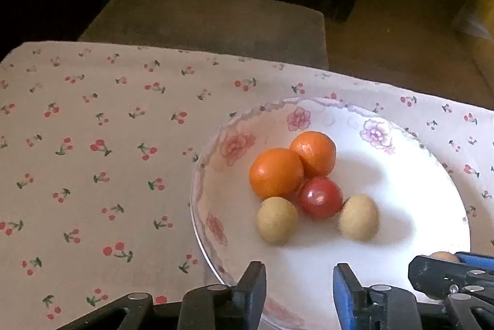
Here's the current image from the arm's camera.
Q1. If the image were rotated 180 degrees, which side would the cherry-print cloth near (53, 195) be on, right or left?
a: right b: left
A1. a

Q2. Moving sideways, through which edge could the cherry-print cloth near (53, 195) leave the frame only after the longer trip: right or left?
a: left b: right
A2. b

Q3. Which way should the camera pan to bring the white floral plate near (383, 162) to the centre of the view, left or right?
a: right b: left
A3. a

